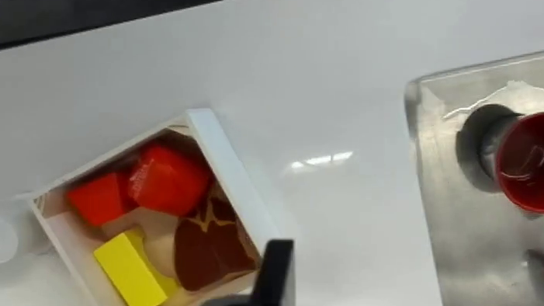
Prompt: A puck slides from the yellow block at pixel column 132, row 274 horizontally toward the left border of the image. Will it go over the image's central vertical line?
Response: No

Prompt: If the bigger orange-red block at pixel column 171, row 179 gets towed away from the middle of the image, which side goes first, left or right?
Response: Left

